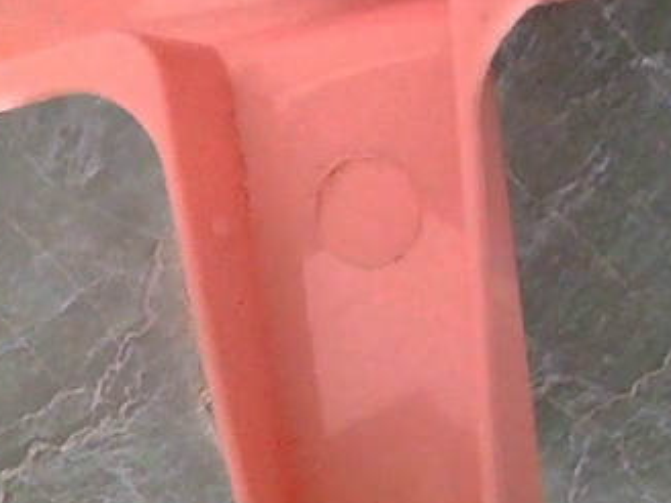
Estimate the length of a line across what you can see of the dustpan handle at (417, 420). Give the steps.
Actual size ≈ 2.5 cm
Edge pixels: (225, 453), (530, 402)
Apparent size = √((530 - 225)² + (453 - 402)²) = 309 px
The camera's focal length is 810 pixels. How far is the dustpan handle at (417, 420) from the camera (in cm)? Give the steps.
Distance from the camera = focal length · actual size / apparent size = 810 · 2.5 / 309 = 6.6 cm
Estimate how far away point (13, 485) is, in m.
0.135
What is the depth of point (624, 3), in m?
0.092
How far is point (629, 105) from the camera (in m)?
0.095
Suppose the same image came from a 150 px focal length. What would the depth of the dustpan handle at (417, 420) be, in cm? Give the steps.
Distance from the camera = focal length · actual size / apparent size = 150 · 2.5 / 309 = 1.2 cm
